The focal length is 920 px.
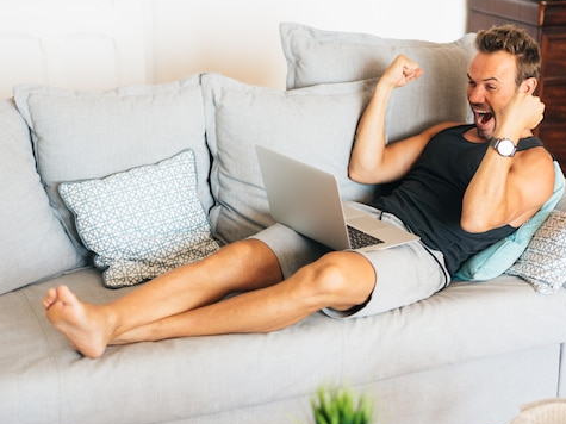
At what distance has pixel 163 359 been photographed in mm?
2084

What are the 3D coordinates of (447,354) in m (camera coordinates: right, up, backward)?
(0.41, -0.35, -2.30)

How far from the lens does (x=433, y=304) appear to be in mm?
2326

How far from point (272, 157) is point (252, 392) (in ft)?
1.97

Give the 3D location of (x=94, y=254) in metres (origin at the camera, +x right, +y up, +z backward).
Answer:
(-0.51, -0.12, -2.52)

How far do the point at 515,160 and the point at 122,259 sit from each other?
1.08m

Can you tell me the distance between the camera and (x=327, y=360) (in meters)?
2.19

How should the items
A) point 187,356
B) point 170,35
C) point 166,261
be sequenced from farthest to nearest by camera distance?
1. point 170,35
2. point 166,261
3. point 187,356

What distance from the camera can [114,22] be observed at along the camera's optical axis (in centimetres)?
362

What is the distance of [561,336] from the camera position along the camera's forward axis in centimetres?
242

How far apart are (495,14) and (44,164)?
2293mm

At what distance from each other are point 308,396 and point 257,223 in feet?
2.00

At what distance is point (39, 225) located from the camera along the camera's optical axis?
245 centimetres

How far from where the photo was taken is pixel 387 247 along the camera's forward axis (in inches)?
91.8

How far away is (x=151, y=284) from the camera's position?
226cm

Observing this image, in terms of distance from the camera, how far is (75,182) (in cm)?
247

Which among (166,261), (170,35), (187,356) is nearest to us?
(187,356)

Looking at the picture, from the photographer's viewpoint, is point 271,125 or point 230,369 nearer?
point 230,369

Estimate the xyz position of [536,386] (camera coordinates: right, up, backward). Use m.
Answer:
(0.68, -0.47, -2.47)

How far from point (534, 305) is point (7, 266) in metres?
1.36

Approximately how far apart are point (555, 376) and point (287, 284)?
2.72ft

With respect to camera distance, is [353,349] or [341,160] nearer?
[353,349]

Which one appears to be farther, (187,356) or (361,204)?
(361,204)
